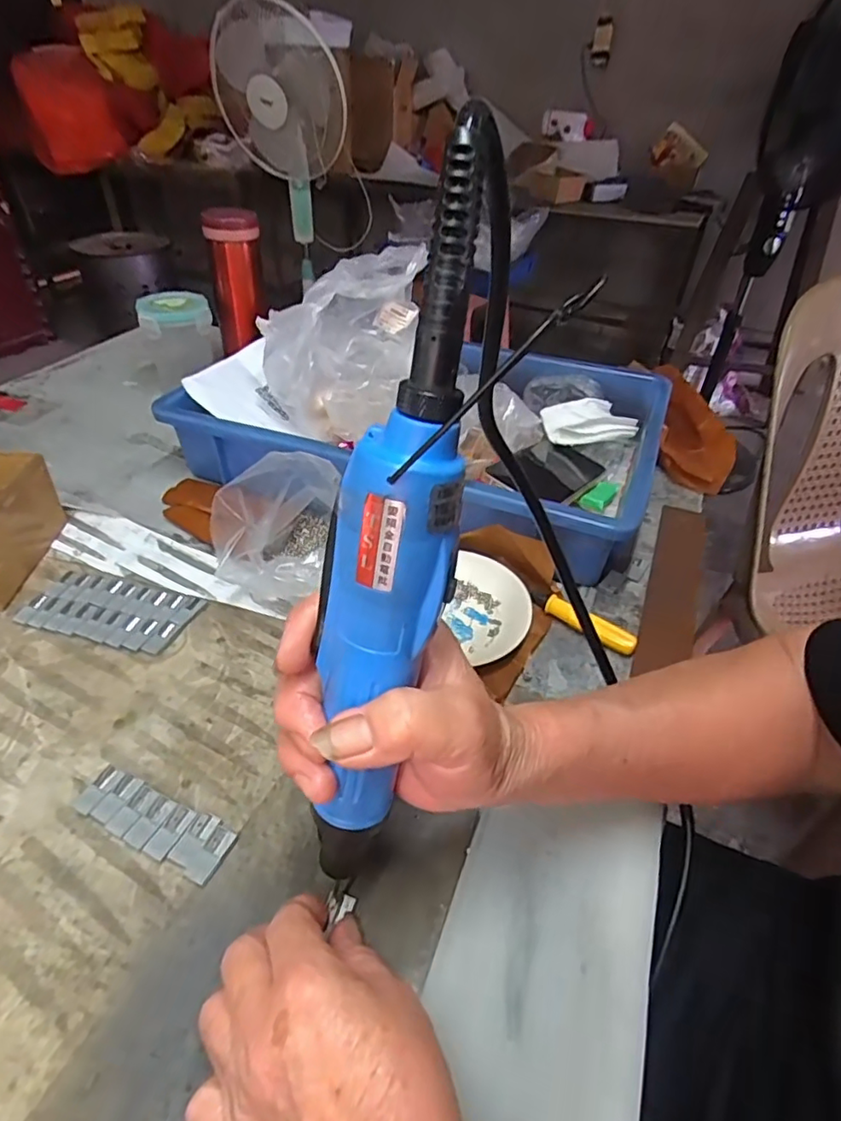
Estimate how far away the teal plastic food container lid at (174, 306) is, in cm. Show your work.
Opposite edges: (135, 308), (210, 308)
Actual size ≈ 8.6 cm
Apparent size = 210 − 135 = 75 px
Focal length ≈ 580 px
Distance = focal length × actual size ÷ apparent size = 580 × 8.6 ÷ 75 = 66.5 cm
